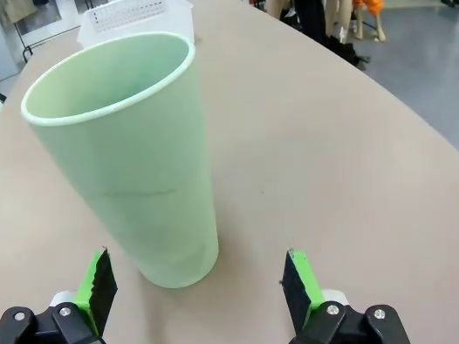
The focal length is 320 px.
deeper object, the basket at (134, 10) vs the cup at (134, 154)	basket
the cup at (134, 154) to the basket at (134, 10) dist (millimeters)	722
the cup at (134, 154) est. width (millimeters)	70
